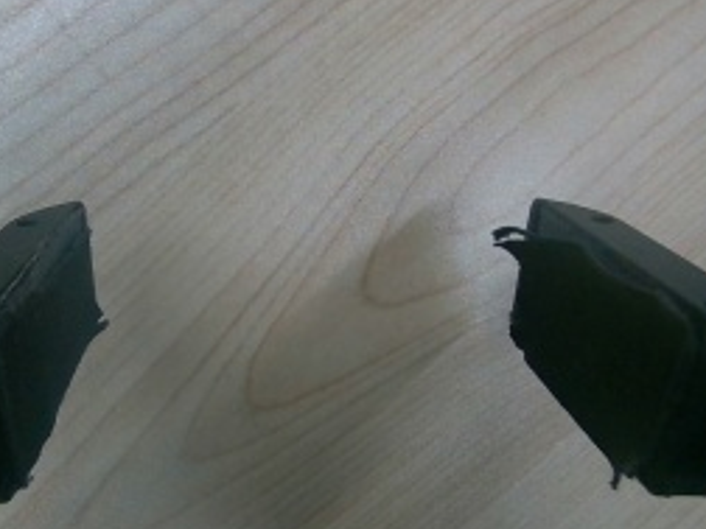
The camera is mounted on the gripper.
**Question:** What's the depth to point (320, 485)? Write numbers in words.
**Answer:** Twelve centimetres

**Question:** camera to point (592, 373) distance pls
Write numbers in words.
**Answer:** Nine centimetres

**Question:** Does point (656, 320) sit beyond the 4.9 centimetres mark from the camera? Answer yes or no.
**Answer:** Yes

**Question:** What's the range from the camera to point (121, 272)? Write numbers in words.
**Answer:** Eleven centimetres

